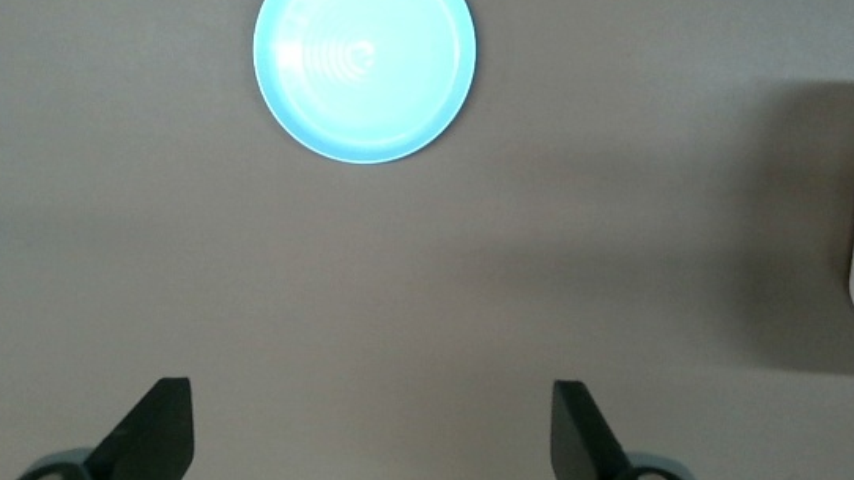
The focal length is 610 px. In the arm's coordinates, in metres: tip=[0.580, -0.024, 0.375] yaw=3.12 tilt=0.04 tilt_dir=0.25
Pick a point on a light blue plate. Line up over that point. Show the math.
Light blue plate: at (364, 32)
Spot straight below the gripper: (417, 212)
Gap right in the image ≈ -0.041 m
Gap up in the image ≈ 0.156 m
Image right, in the arm's axes = (cos(yaw), sin(yaw)) = (cos(3.12), sin(3.12)) = (-1.000, 0.022)
Image up, in the arm's axes = (-sin(yaw), cos(yaw)) = (-0.022, -1.000)
Move = gap right · image right + gap up · image up = -0.041 · (-1.000, 0.022) + 0.156 · (-0.022, -1.000) = (0.038, -0.157) m
Goal = tip + move = (0.580, -0.024) + (0.038, -0.157) = (0.618, -0.181) m
Length of the move = √(0.038² + (-0.157)²) = 0.162 m
Lined up already (within 0.02 m)? 0.162 ≥ 0.02, so no
